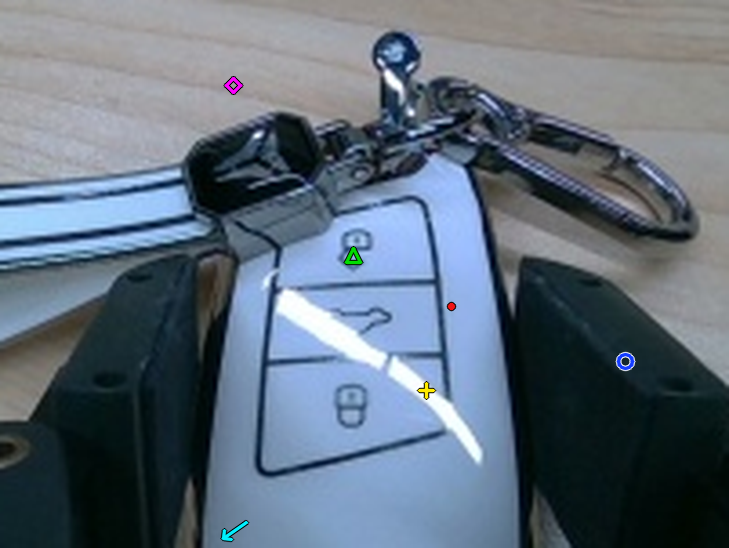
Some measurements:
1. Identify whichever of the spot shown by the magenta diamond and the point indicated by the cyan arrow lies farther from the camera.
spot shown by the magenta diamond
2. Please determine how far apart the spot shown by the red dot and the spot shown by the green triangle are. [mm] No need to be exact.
14
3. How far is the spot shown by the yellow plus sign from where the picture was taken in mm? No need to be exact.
88
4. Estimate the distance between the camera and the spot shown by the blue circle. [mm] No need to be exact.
77
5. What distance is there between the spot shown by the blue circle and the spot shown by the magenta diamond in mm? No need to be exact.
86
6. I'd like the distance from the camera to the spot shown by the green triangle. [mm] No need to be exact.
98
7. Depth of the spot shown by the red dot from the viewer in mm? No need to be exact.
94
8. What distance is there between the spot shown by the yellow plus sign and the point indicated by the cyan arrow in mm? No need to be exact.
27
